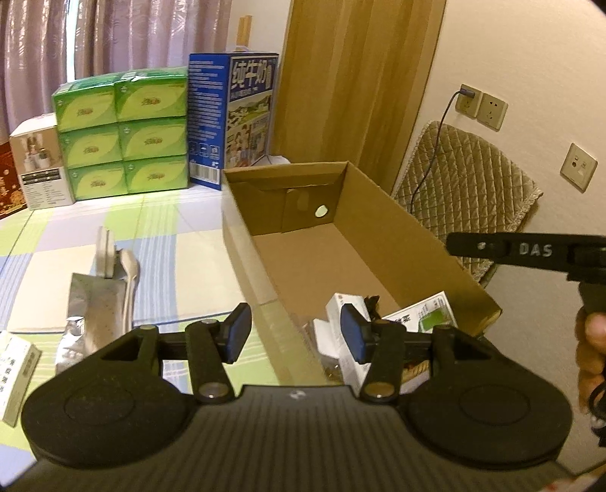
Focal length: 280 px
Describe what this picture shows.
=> A black gripper is held over a table with a checked cloth, facing a brown cardboard box, with packaged goods behind it and a hand and a black device marked DAS at the right.
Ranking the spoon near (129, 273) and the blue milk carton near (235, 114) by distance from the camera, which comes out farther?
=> the blue milk carton
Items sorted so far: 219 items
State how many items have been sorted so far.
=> 219 items
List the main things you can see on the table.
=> There is a cardboard box with small boxes in it, a stack of green packs, a blue carton, a silver pouch and a white spoon.
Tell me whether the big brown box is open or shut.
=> It is open at the top.
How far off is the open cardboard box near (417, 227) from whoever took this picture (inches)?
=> 13.6 inches
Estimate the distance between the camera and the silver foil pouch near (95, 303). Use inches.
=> 10.7 inches
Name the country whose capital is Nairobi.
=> Kenya
